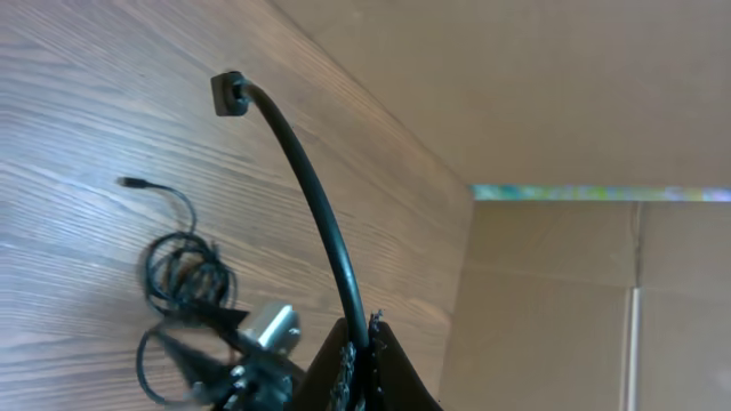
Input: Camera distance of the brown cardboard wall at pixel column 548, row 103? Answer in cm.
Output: I'd estimate 68.3cm.
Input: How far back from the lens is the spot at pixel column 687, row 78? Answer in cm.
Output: That's 55.3cm.
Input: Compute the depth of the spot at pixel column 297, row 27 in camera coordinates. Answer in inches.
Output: It's 25.3in away.
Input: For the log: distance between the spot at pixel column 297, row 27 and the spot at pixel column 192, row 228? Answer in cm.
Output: Looks like 38.4cm.
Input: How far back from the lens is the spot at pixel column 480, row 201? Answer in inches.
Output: About 45.8in.
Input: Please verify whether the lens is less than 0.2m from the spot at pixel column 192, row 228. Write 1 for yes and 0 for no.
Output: 0
